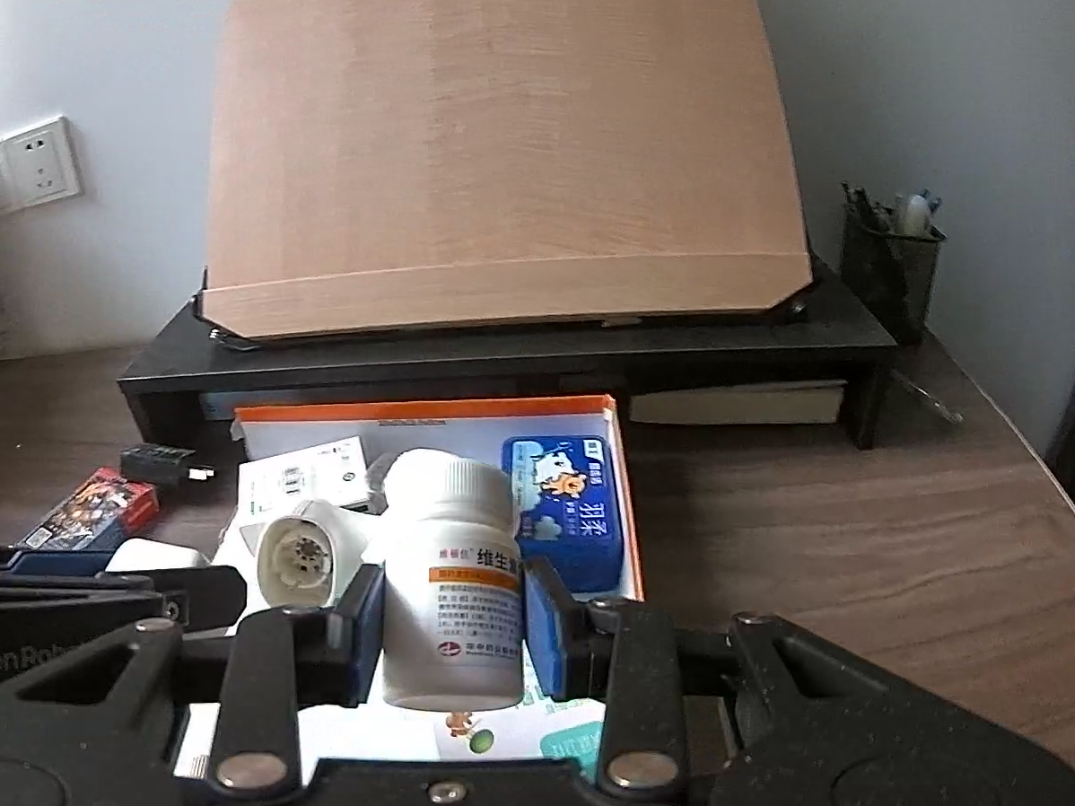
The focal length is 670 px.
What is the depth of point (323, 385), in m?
0.40
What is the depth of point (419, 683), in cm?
12.1
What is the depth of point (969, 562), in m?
0.28
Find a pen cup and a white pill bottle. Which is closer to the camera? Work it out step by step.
Pen cup: at (893, 264), depth ≈ 44.2 cm
White pill bottle: at (453, 587), depth ≈ 12.9 cm
Depths: 12.9 < 44.2
Closer: white pill bottle
